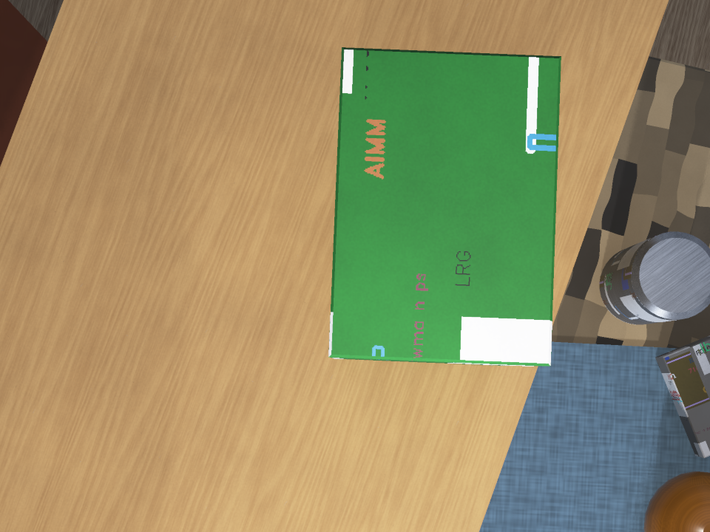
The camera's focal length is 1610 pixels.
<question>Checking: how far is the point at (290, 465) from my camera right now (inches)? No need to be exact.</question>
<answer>25</answer>
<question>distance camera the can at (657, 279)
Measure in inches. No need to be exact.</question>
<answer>38</answer>
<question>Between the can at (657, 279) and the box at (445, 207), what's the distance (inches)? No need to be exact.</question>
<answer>20</answer>
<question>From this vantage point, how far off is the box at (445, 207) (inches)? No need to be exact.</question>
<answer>19</answer>
